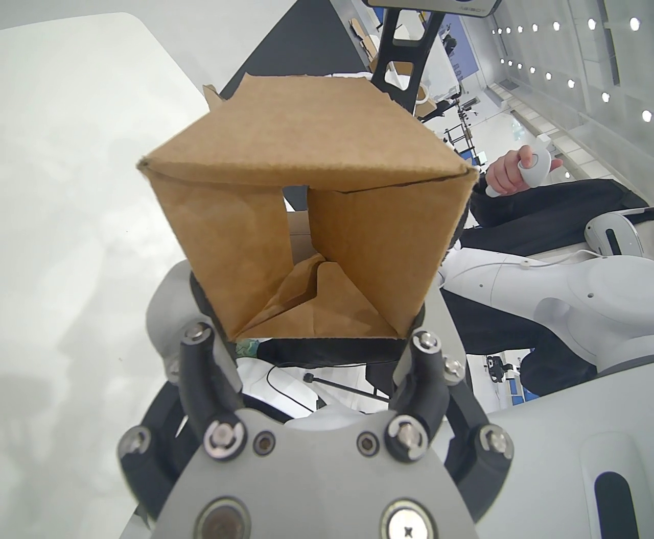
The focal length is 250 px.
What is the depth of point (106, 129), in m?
0.371
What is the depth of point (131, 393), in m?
0.325
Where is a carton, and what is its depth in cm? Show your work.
Pixel: (371, 182)
Edge pixels: (162, 208), (464, 205)
Apparent span = sqrt((464 - 162)^2 + (208 - 205)^2) = 302 px
True span ≈ 8.0 cm
Distance = focal length * true span / apparent span = 250 * 8.0 / 302 = 6.6 cm
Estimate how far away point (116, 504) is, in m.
0.276
